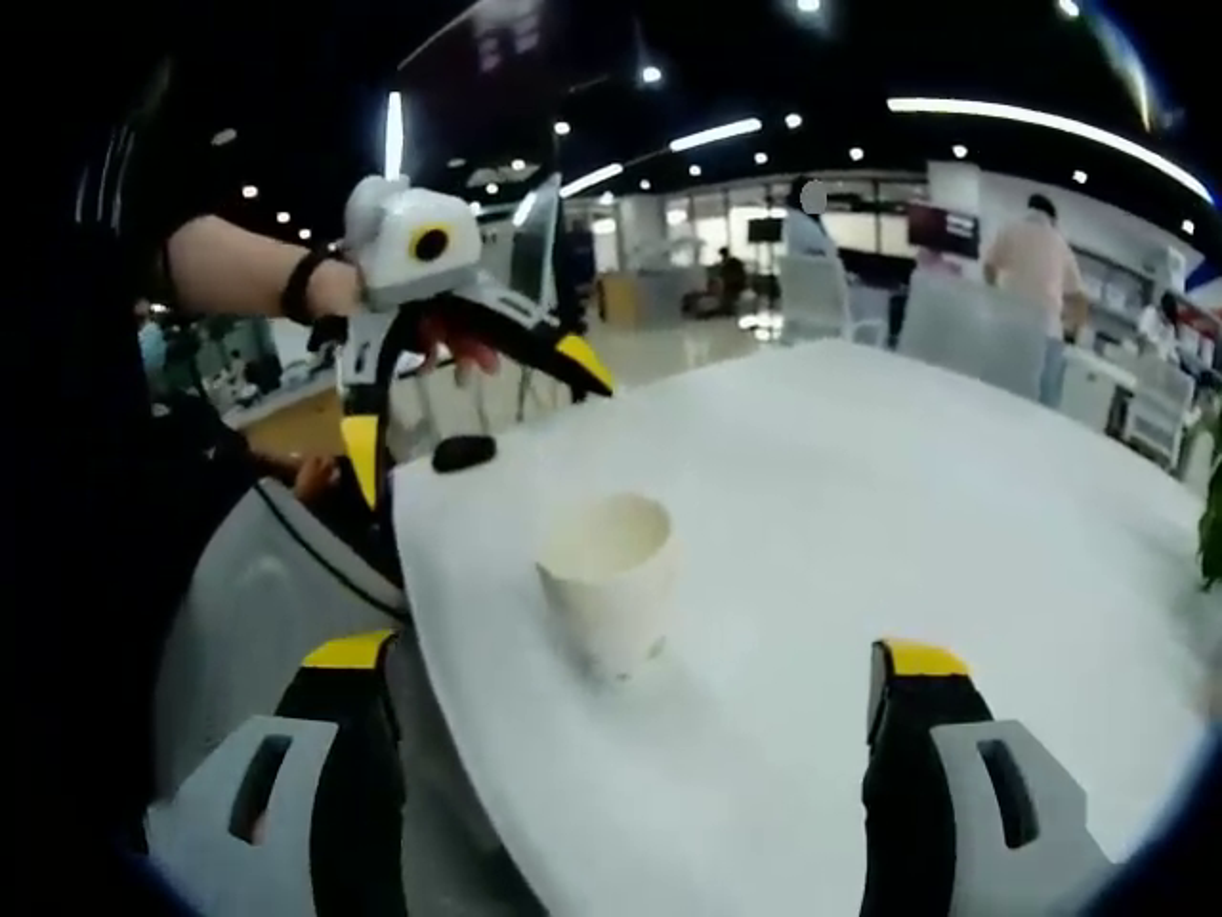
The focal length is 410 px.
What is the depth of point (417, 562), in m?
0.355
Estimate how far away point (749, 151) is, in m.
4.333
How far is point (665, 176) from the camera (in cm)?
466.8
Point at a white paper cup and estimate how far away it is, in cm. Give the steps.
Pixel: (608, 558)
Endpoints: (553, 607), (677, 570)
Size in pixels = √((677 - 553)² + (607 - 570)²) = 129 px
Physical size ≈ 6.5 cm
Distance from the camera = focal length × physical size / size in pixels = 410 × 6.5 / 129 = 20.7 cm
